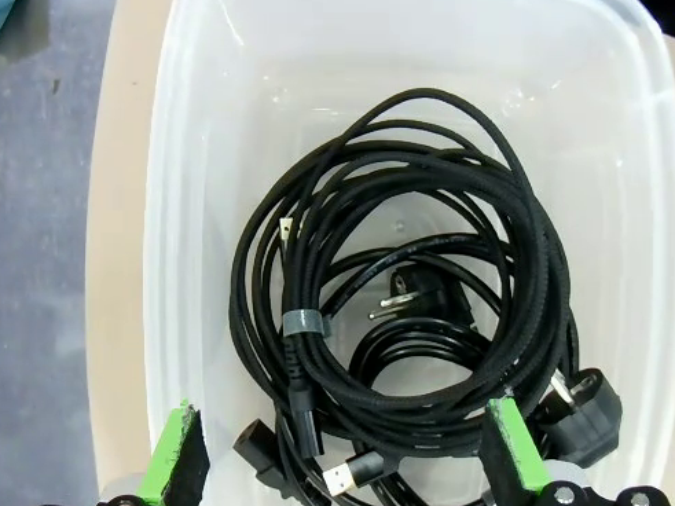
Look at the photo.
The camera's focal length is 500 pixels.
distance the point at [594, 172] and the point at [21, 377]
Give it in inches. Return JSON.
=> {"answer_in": 52.8}
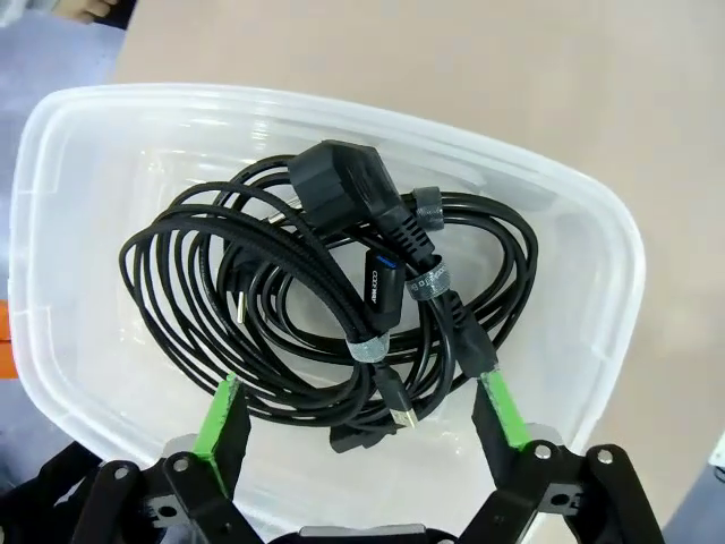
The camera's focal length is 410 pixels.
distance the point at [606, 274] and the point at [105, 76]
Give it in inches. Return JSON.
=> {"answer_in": 69.5}
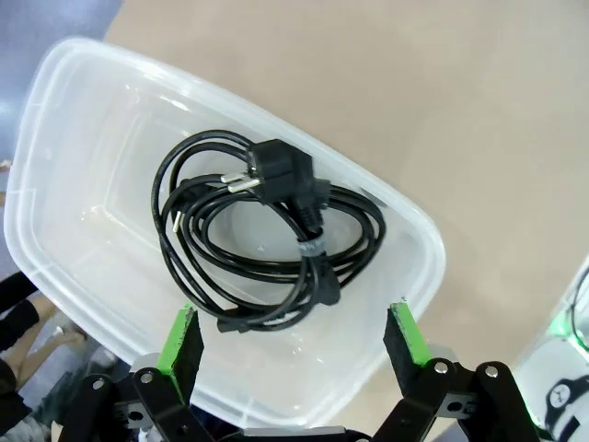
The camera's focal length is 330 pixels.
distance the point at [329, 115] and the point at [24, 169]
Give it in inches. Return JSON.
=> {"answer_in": 10.9}
